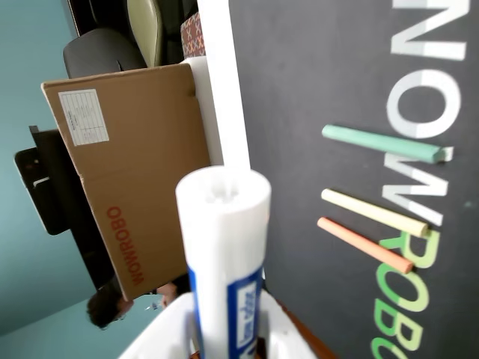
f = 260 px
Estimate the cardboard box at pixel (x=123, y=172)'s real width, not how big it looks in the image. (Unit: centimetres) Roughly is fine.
Somewhere near 22 cm.
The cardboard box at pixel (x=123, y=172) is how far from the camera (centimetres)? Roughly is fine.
Close to 42 cm.
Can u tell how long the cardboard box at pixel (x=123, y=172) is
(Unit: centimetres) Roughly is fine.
close to 33 cm
